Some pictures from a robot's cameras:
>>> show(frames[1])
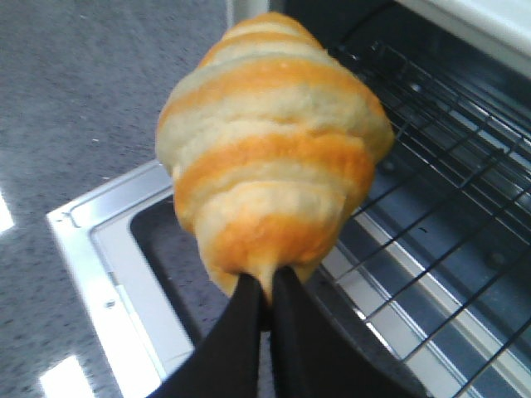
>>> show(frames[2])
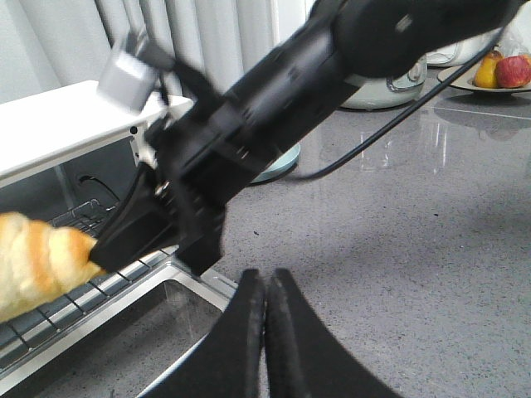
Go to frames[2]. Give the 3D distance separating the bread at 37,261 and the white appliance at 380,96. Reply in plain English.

Best guess: 0.725 m.

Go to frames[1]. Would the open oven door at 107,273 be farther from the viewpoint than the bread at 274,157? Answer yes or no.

Yes.

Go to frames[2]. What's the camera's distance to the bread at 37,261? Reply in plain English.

The depth is 0.247 m.

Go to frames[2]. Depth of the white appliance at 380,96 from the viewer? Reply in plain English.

Roughly 0.829 m from the viewpoint.

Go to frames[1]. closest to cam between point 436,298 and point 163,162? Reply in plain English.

That's point 163,162.

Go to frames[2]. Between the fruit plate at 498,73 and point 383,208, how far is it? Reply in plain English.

Roughly 0.463 m in a straight line.

